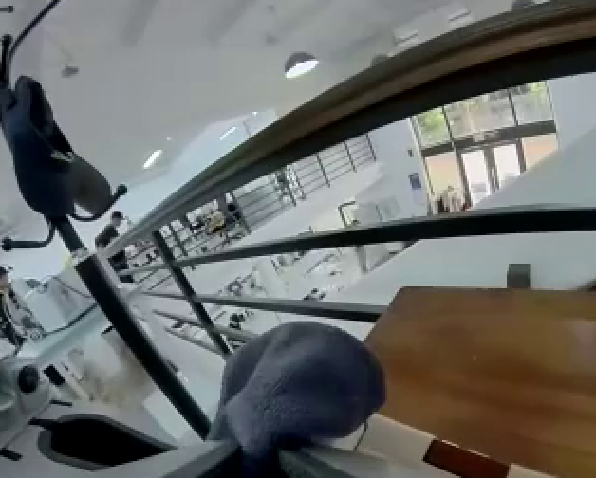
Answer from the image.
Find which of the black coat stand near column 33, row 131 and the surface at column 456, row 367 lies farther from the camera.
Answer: the black coat stand near column 33, row 131
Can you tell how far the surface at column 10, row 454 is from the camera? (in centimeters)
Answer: 7.4 centimeters
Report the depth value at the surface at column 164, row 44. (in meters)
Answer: 3.903 meters
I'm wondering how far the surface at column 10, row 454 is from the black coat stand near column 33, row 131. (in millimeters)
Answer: 502 millimeters
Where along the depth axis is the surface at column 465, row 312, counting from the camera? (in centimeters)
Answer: 30.0 centimeters
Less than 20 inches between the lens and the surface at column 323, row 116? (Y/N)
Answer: Y
